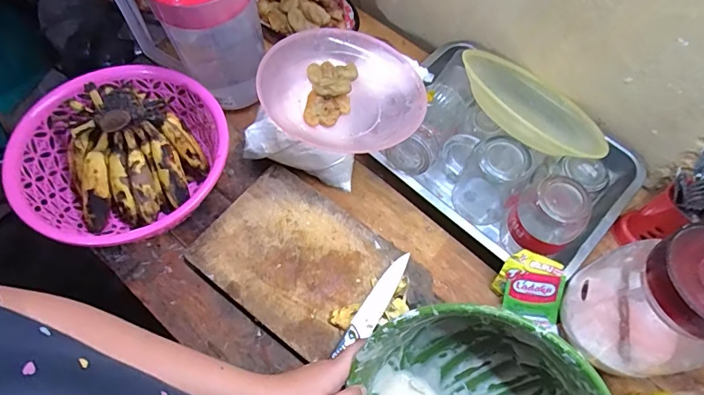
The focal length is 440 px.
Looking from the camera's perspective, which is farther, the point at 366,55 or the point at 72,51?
the point at 72,51

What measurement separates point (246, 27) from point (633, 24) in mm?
481

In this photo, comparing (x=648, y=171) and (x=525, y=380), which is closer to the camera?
(x=525, y=380)

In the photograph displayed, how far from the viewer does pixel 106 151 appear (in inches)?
21.69

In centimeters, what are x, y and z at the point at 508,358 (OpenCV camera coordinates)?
(16.3, 16.8, 46.2)

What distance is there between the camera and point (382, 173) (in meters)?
0.64

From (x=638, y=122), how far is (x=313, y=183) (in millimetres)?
450

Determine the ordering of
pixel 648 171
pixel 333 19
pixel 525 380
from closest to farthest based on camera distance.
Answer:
pixel 525 380
pixel 648 171
pixel 333 19

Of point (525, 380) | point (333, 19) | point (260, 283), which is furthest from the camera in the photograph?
point (333, 19)

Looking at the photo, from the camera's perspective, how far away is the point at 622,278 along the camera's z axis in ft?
1.70

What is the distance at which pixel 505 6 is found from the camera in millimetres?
632

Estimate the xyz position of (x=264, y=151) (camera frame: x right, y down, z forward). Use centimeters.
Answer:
(-11.5, -6.0, 58.1)

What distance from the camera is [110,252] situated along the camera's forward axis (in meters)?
0.57

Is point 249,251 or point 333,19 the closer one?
point 249,251

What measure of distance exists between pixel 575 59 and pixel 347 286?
43.5 cm

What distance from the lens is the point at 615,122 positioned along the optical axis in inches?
24.33

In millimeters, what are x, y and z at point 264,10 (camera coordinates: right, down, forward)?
(-144, -309, 734)

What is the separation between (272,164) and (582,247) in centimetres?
42.1

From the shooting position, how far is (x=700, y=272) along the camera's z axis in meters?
0.38

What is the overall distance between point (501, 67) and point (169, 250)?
0.52 metres

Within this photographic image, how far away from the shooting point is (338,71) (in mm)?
611

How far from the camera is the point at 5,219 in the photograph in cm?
118.1

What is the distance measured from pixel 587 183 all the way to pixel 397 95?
0.27 metres
